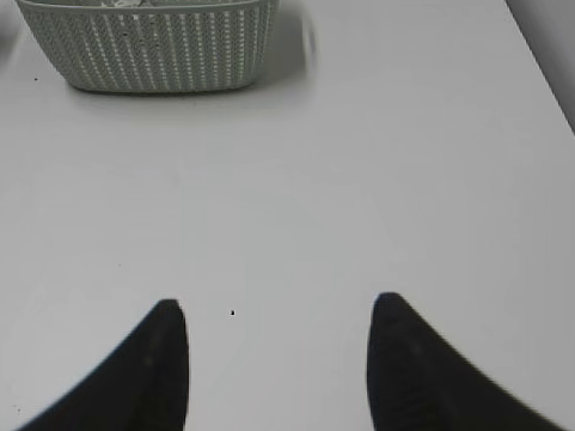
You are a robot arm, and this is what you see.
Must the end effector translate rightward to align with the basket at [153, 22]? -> no
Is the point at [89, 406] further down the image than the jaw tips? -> yes
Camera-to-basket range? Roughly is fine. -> 430 mm
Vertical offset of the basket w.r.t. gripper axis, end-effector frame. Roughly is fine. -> up: 28 mm
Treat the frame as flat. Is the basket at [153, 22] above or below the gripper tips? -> above
